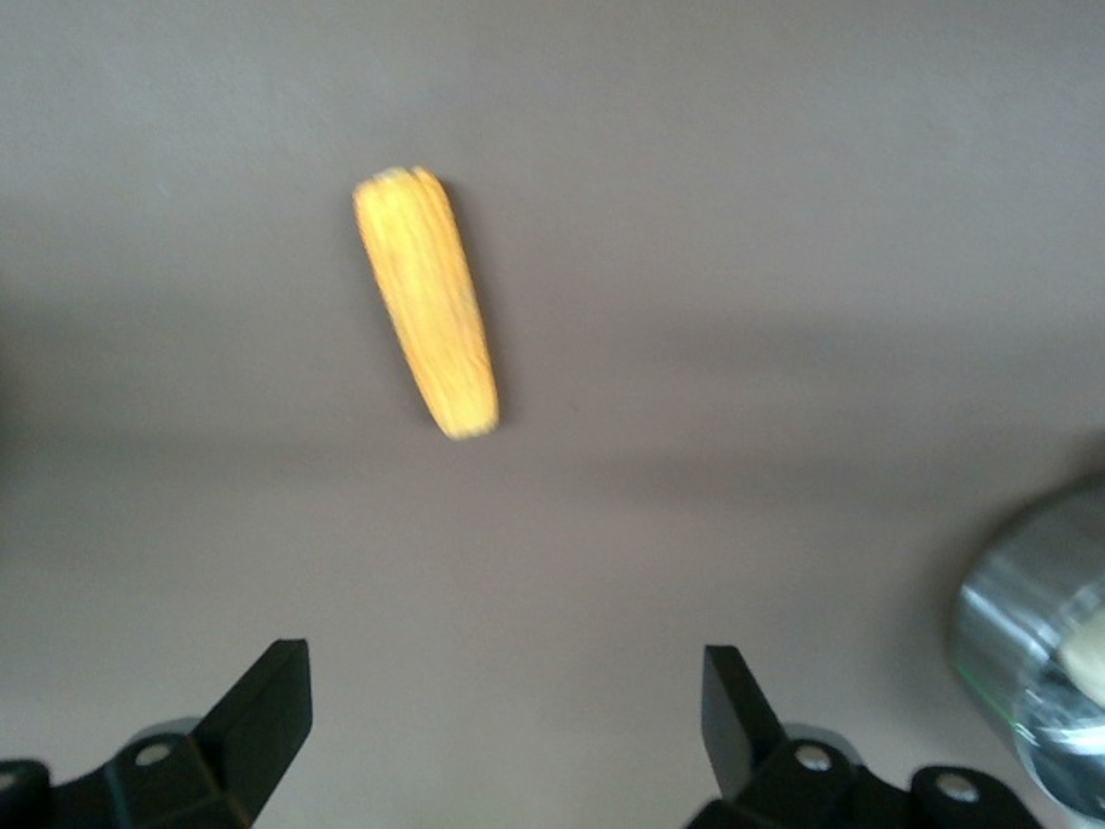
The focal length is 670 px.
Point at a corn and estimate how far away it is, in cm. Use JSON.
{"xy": [404, 216], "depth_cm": 36.0}
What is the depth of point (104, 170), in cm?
39.2
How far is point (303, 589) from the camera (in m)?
0.482
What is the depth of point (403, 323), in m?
0.381
